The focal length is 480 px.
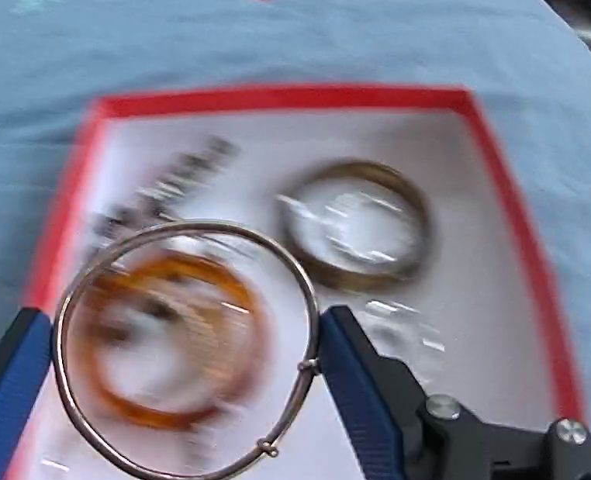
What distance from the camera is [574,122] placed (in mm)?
286

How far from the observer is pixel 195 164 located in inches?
9.69

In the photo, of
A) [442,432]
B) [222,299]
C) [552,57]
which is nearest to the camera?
[442,432]

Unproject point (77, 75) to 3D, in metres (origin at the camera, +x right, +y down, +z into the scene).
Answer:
(-0.144, -0.110, 0.282)

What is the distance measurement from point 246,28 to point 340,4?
0.085 m

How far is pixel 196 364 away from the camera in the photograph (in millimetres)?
190

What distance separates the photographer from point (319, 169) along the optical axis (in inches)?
9.65

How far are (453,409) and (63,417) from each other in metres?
0.156

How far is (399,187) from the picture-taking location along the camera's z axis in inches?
9.53

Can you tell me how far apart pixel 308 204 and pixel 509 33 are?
25.3 centimetres

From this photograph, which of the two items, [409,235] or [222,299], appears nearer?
[222,299]

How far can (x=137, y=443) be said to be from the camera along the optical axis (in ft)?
0.557

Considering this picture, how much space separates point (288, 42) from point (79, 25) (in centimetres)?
16.7

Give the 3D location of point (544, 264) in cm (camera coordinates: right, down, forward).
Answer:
(10.6, 1.3, 18.1)

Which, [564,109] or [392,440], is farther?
[564,109]

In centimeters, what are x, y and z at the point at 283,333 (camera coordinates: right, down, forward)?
(-0.4, 4.0, 20.1)

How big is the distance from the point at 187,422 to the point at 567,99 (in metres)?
0.323

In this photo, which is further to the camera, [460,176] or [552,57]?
[552,57]

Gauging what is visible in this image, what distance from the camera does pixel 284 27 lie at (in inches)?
12.70

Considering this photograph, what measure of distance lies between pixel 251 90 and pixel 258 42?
9.6 cm

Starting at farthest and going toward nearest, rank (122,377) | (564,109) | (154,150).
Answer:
(564,109) > (154,150) > (122,377)

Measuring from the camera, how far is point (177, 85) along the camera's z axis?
280 mm

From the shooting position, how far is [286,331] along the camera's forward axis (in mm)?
202
